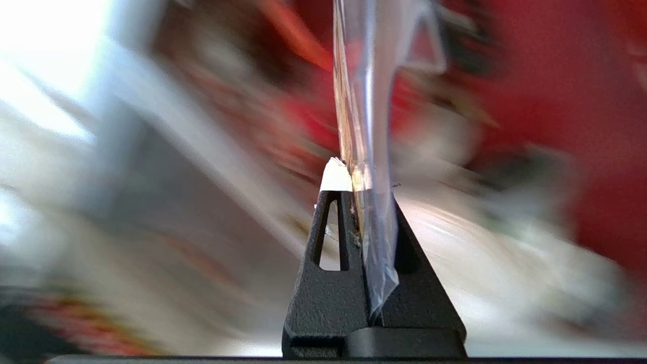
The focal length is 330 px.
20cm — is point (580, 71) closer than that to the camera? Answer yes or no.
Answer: no
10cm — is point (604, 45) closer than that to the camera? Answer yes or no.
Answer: no
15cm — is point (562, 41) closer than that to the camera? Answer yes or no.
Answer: no
